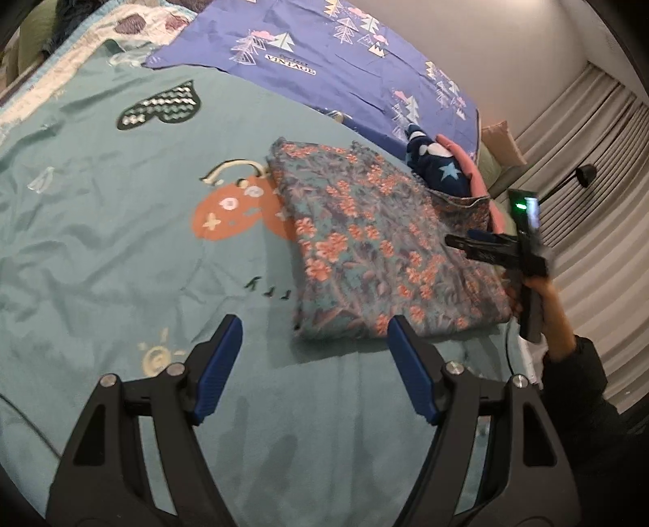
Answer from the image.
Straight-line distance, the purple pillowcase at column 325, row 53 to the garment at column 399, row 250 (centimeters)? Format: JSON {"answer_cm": 83.5}
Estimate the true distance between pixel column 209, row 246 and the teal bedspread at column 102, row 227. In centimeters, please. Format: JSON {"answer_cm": 12.6}
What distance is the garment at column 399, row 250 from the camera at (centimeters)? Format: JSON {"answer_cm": 25.1}
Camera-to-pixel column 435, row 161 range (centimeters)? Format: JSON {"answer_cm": 48.7}
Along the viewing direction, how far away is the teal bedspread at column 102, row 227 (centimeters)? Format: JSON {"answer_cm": 18.2}
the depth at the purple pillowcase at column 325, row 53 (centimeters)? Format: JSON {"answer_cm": 67.4}
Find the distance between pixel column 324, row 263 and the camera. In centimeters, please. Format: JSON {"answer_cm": 18.2}
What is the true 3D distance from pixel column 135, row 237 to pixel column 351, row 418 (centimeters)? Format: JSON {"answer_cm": 23.3}
